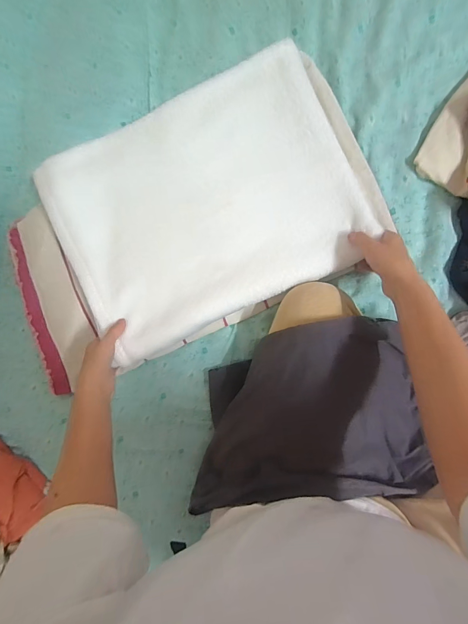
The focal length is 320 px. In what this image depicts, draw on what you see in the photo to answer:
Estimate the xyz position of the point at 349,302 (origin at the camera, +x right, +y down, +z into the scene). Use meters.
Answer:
(0.180, -0.014, 0.494)

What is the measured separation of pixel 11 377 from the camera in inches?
24.36

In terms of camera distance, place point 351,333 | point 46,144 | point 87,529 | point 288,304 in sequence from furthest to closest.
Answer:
point 46,144, point 288,304, point 351,333, point 87,529

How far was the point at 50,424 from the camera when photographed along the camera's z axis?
61.8 cm

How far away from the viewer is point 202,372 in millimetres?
586

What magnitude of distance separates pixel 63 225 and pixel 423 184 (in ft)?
2.05

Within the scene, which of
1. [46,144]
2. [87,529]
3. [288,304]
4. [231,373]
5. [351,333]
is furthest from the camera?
[46,144]

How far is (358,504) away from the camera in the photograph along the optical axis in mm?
451

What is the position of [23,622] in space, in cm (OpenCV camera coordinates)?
(-13.3, 19.7, 20.1)

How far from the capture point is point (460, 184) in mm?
507

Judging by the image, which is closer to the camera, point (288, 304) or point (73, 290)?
point (288, 304)

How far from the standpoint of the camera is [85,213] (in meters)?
0.56

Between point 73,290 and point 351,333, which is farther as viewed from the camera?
point 73,290

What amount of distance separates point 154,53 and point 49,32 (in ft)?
0.77

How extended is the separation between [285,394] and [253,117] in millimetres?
449

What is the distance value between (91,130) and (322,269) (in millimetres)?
516

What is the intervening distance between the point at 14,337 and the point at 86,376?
10.09 inches

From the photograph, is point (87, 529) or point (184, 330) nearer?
point (87, 529)

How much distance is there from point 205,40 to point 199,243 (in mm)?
401

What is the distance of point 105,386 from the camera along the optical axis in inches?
18.71

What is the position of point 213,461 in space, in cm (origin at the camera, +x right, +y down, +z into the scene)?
(-3.7, 26.2, 55.4)

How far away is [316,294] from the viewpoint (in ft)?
1.59

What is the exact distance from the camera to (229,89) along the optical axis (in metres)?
0.53
